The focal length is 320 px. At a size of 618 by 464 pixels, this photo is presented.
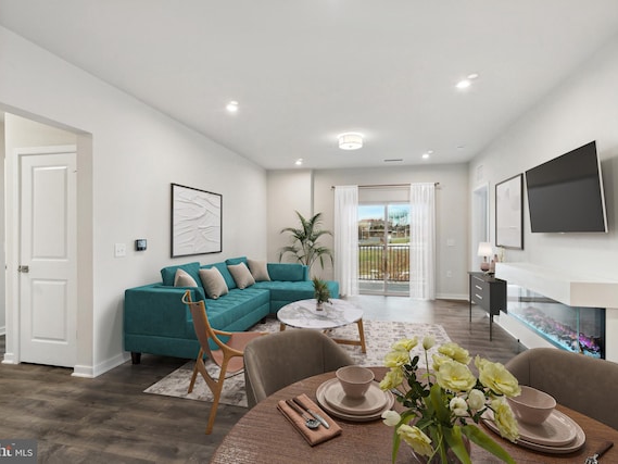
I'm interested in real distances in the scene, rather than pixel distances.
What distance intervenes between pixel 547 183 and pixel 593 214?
63 centimetres

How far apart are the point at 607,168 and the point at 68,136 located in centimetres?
464

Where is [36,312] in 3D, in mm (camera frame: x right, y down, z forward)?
(-2658, 783, 3099)

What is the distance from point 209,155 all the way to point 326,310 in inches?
114

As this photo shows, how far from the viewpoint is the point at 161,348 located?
9.84 feet

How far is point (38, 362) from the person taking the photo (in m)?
3.09

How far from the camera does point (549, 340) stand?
2830mm

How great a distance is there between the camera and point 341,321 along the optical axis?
296cm

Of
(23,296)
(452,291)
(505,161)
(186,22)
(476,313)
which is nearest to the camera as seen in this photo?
(186,22)

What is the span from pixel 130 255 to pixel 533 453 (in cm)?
345

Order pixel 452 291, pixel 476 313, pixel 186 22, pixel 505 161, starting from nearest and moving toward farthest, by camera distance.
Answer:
1. pixel 186 22
2. pixel 505 161
3. pixel 476 313
4. pixel 452 291

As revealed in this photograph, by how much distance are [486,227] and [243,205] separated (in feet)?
14.2

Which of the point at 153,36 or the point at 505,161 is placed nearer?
the point at 153,36

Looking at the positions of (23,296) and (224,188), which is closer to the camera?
(23,296)

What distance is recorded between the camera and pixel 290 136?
458cm

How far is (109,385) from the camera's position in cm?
267

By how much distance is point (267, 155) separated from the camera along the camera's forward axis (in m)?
5.75

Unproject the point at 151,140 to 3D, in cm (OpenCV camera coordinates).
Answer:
(-176, -102, 354)

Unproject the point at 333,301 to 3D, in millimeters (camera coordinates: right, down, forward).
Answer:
(288, 799, 3650)

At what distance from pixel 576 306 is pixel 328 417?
2331 millimetres

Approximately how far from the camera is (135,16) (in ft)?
6.76

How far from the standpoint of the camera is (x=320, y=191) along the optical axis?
691cm
